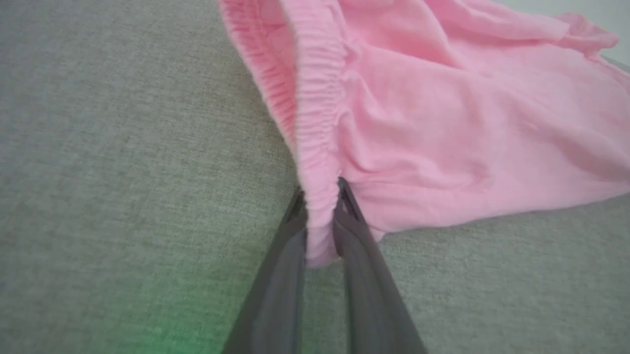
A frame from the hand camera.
How much more depth does the garment at (442, 123) have than the surface at (161, 330)? -> 3.8cm
Estimate depth: the surface at (106, 189). -> 8.5cm
More than 20cm between the camera and the surface at (292, 265)? -> no
Looking at this photo, what's the depth of the surface at (400, 167)? -> 10.2cm
For the log: distance between the garment at (442, 123) and the surface at (161, 330)? -> 13.2cm
From this vantage point, how far off is the surface at (257, 167)? -> 9.7cm
Depth of the surface at (231, 184) from the viewer? -> 9.2cm
